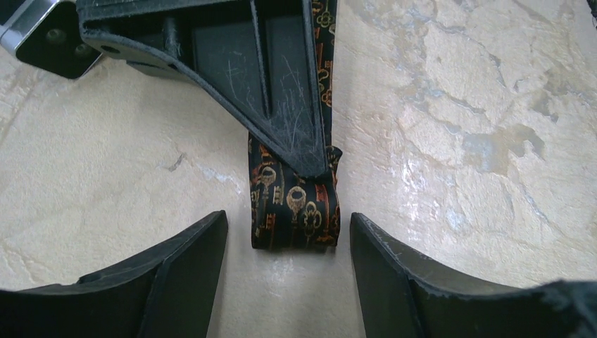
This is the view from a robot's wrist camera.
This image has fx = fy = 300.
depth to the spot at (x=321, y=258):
14.9 centimeters
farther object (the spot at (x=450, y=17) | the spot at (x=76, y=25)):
The spot at (x=450, y=17)
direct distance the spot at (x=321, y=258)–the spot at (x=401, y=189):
5.6 centimeters
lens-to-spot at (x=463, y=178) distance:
16.5 centimeters
